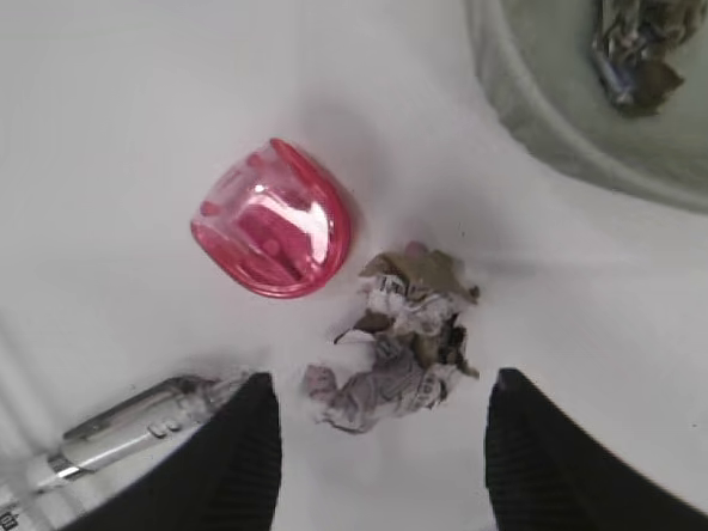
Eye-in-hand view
Input: distance left right from fingers to the crumpled paper ball? Give it in m.
Output: Right by 0.005 meters
Input: Can you tell me the distance from the gripper's fingers to the pink pencil sharpener? Give it in m.
Output: 0.061 meters
Input: How far sideways must you move the gripper to be aligned with the sage-green basket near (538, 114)? Give it in m.
Output: Right by 0.046 meters
Input: Up or down in the image to point at the sage-green basket?
Output: Up
Input: distance from camera to the crumpled paper ball? Give it in m.
Output: 0.160 meters
